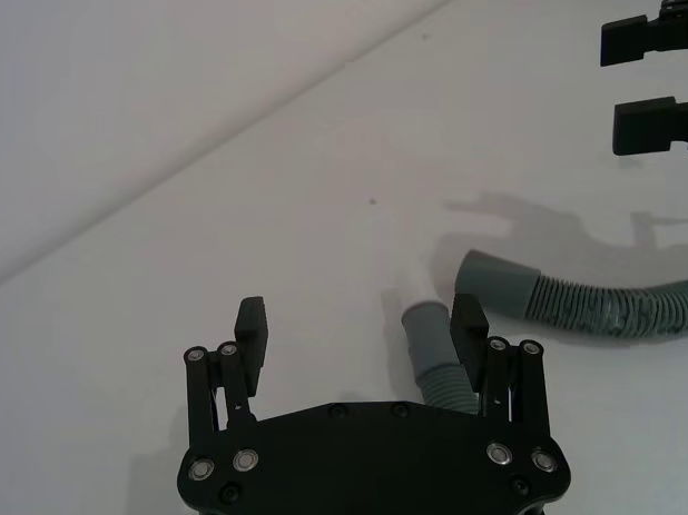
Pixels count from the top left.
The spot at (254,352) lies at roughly 133 millimeters from the camera.
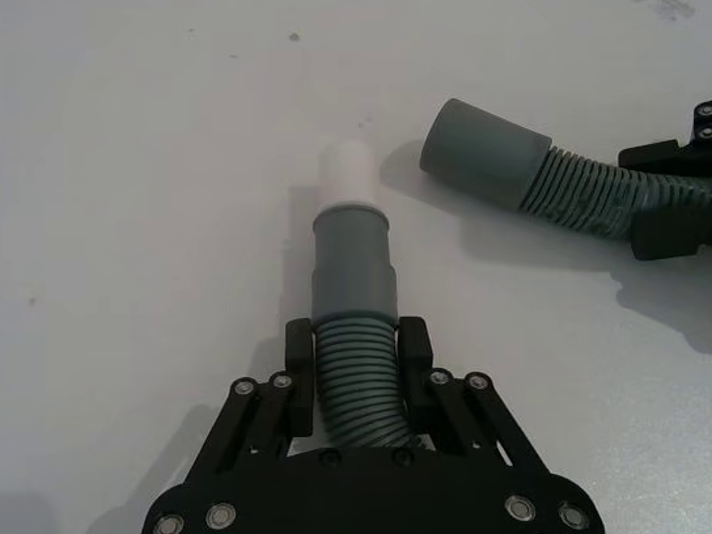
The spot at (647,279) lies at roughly 167 millimeters from the camera.
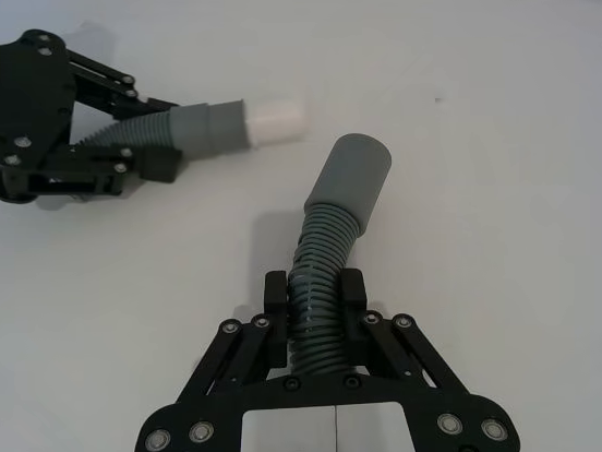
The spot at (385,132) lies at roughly 213 millimeters from the camera.
